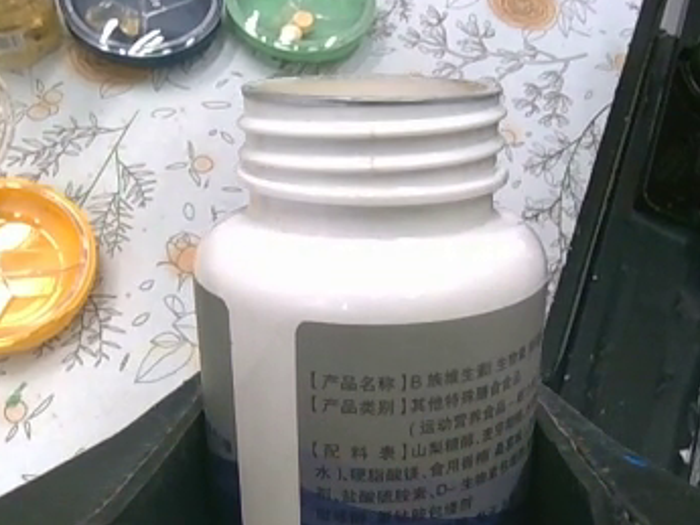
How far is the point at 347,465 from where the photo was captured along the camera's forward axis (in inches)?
3.86

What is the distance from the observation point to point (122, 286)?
32.6 cm

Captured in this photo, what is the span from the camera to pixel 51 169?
349mm

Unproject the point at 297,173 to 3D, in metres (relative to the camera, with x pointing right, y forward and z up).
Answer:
(-0.006, 0.096, 0.011)

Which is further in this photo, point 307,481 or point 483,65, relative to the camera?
point 483,65

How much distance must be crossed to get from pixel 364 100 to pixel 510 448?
0.164 ft

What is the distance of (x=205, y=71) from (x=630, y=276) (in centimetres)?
22.2

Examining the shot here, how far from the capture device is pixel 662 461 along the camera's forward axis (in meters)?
0.322

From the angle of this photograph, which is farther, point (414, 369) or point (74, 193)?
point (74, 193)

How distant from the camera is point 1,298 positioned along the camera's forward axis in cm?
31.3

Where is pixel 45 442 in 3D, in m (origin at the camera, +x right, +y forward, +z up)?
(-0.111, 0.291, -0.066)

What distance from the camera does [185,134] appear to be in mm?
367

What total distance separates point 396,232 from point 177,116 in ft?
0.970

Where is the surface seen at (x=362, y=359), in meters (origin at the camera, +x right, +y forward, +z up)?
(0.002, 0.093, -0.011)

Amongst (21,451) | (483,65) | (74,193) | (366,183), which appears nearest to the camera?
(366,183)

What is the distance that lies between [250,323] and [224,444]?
0.021m

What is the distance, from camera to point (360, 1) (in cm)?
40.4

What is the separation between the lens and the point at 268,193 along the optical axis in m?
0.098

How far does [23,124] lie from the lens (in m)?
0.358

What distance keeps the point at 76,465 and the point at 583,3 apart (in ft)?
1.400

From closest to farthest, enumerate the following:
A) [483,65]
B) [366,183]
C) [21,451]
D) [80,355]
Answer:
1. [366,183]
2. [21,451]
3. [80,355]
4. [483,65]
